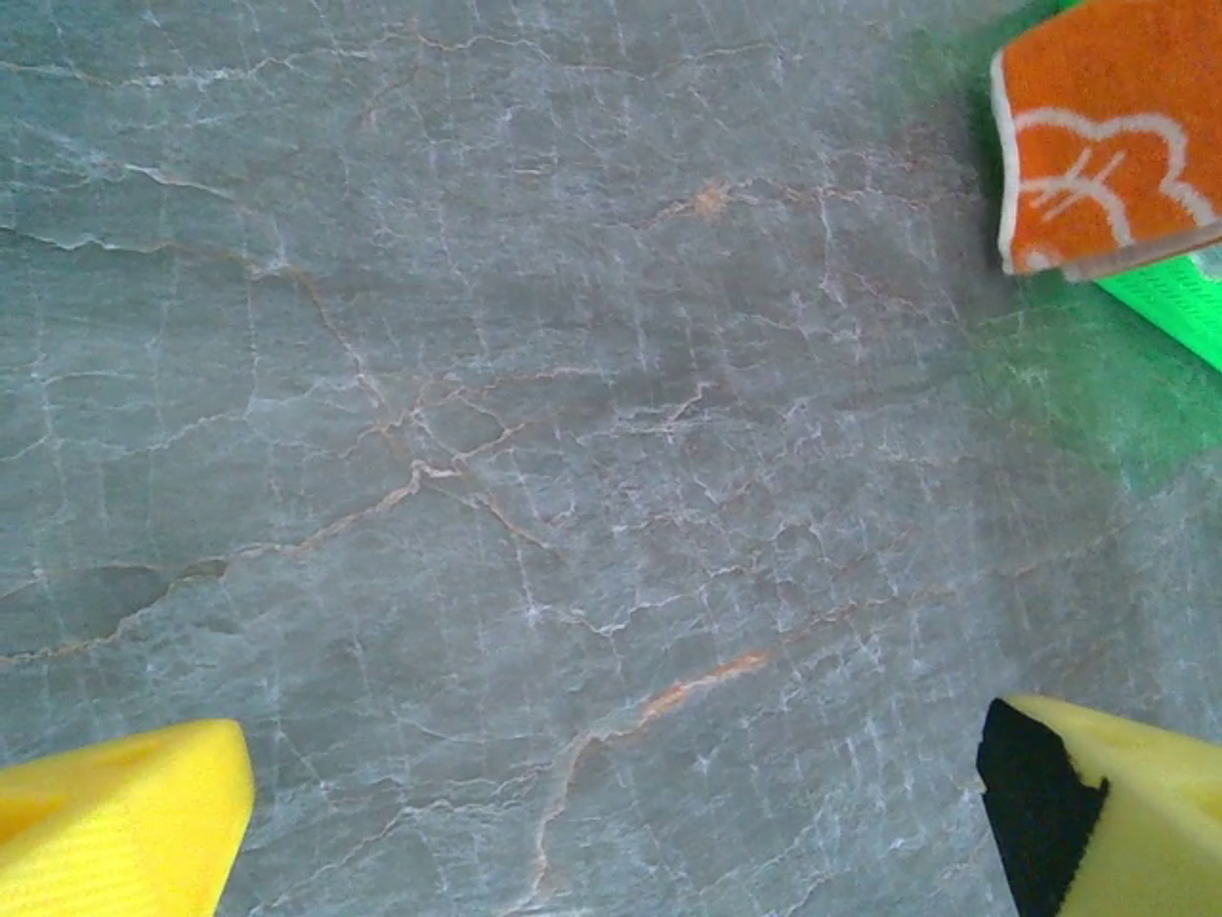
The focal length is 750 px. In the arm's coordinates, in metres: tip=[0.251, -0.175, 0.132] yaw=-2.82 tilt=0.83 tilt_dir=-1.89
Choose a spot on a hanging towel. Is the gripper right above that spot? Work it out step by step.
Hanging towel: pixel (1104, 134)
Going straight down, the gripper lands at: (365, 667)
Gap right in the picture ≈ 0.300 m
Gap up in the picture ≈ 0.217 m
Picture right, in the arm's axes = (cos(yaw), sin(yaw)) = (cos(-2.82), sin(-2.82)) = (-0.949, -0.316)
Picture up, in the arm's axes = (-sin(yaw), cos(yaw)) = (0.316, -0.949)
Move = gap right × picture right + gap up × picture up = 0.300 × (-0.949, -0.316) + 0.217 × (0.316, -0.949) = (-0.216, -0.301) m
Goal = tip + move = (0.251, -0.175) + (-0.216, -0.301) = (0.035, -0.476) m
Distance to move = √((-0.216)² + (-0.301)²) = 0.370 m
Lined up (within 0.02 m)? 0.370 ≥ 0.02, so no
